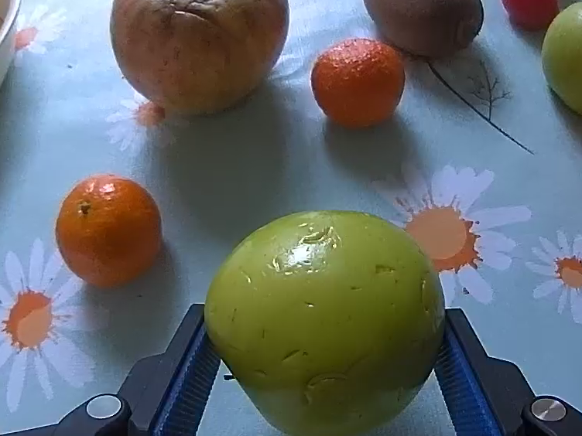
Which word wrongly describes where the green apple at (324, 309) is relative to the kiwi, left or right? Right.
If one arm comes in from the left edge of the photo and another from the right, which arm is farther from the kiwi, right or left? Left.
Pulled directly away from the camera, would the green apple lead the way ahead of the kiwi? No.
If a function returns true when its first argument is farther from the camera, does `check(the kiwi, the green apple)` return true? Yes.
